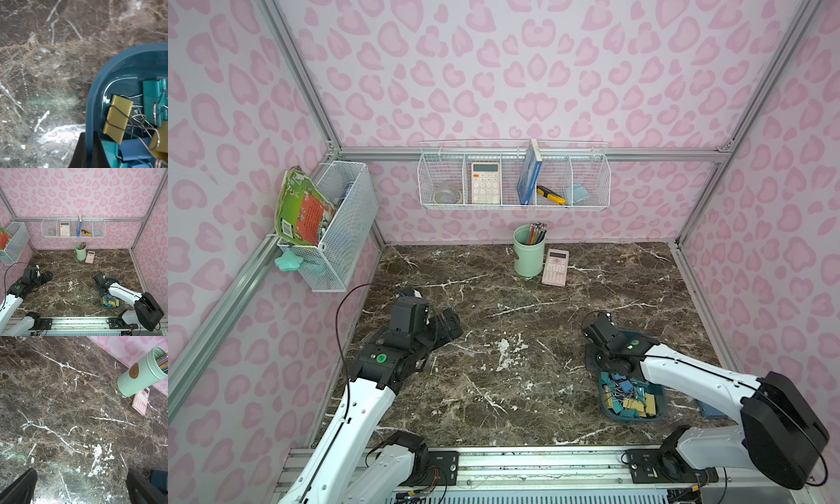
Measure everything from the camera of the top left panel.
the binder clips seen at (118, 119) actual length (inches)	2
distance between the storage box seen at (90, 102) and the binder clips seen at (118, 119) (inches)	2
